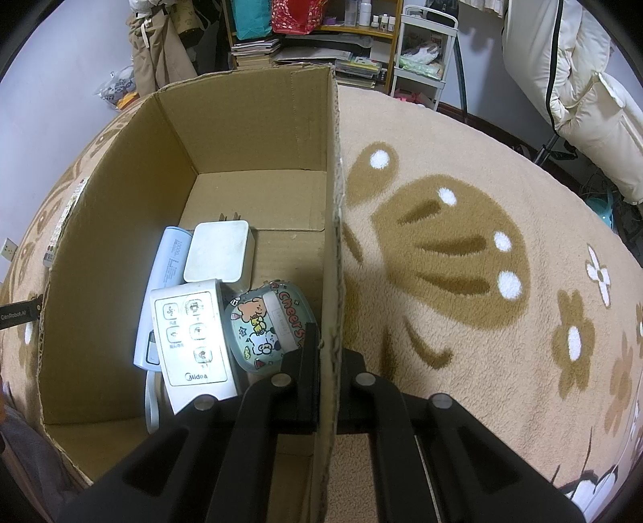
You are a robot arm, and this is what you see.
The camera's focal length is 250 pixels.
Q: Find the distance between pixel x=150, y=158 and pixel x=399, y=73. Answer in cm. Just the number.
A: 92.5
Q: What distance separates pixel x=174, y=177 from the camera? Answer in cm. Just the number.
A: 18.9
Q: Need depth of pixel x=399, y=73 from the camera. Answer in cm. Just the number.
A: 67.8
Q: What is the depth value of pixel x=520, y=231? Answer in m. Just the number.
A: 0.205
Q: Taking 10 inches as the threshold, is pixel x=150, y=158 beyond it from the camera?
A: No.
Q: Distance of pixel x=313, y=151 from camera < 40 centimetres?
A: Yes.
